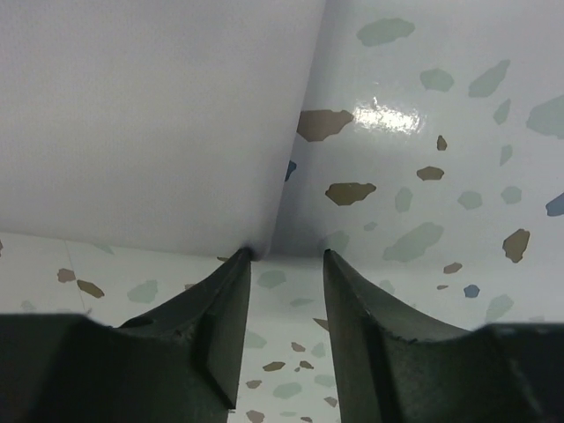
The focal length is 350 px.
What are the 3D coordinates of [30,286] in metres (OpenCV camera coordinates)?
(-0.125, 0.034, 0.165)

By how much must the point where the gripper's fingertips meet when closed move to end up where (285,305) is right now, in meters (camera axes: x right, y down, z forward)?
(0.000, 0.026, 0.024)

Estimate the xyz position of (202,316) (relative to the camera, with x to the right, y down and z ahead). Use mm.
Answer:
(-20, 23, 78)

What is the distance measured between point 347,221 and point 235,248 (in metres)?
0.050

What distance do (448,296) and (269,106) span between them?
0.417 feet

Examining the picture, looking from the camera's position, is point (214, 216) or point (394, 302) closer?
point (394, 302)

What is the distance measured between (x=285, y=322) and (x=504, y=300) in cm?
11.1

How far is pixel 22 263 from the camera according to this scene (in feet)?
0.516

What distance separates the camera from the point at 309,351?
0.639 ft

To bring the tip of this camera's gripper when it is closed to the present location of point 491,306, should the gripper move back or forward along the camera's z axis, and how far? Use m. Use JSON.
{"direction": "forward", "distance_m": 0.026}

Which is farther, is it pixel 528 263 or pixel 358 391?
pixel 528 263

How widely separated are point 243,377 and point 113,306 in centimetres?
8.8

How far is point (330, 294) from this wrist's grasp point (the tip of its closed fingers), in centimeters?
3.1

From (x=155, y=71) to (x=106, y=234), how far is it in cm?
7.4

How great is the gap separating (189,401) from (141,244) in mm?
98

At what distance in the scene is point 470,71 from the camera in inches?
4.39

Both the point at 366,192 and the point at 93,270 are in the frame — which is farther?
the point at 93,270

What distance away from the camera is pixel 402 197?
5.45 inches

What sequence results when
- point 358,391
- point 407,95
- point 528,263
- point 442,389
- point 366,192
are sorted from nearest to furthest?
point 442,389 → point 358,391 → point 407,95 → point 366,192 → point 528,263

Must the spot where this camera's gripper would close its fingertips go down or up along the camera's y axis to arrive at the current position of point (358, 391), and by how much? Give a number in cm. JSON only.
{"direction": "down", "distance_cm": 2.1}

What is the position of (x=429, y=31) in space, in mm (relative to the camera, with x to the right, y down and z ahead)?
(43, -57, 105)

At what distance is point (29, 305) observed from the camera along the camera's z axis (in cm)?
17.3

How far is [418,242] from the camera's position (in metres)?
0.151

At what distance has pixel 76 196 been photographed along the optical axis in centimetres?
13.6

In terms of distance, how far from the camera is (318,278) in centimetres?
16.3

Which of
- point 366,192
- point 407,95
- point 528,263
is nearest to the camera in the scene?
point 407,95

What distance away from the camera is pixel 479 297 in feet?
0.561
